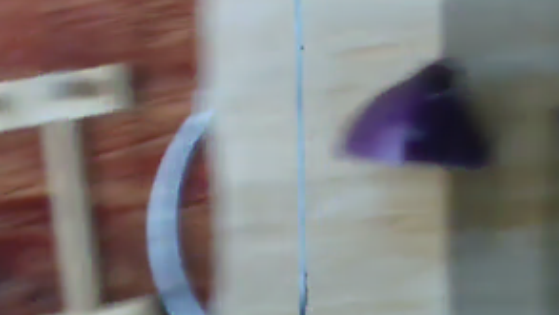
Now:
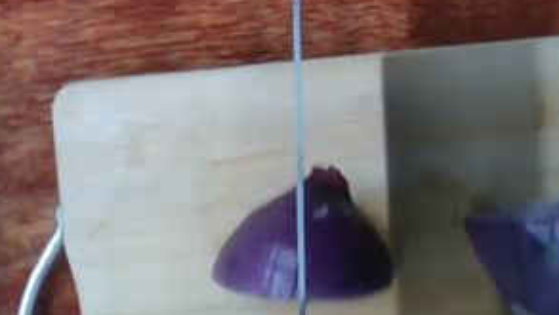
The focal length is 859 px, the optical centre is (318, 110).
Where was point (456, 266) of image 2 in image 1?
[550, 149]
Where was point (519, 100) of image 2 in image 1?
out of view
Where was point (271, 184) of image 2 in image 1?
[389, 73]
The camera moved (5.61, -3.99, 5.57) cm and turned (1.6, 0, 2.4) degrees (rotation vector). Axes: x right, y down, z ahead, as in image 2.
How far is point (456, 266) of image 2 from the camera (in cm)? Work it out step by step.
In image 1: (550, 149)
Lens distortion: small
Without the rotation = (550, 149) rotated by (-1.6, 0, -2.4) degrees = (552, 163)
Disparity in y = 163 − 266 = -103 px
Pixels from centre = 163 − 110 = 53 px
Depth = (focal length × move down − pixels from centre × move ahead) ÷ disparity = (859 × (-3.99) − 53 × 5.57) ÷ (-103) = (-3427.41 − 295.21) ÷ (-103) = -3722.62 ÷ (-103) = 36.1 cm
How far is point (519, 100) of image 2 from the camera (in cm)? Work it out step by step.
In image 1: out of view, so can't triangulate
Depth ≈ 36.9 cm
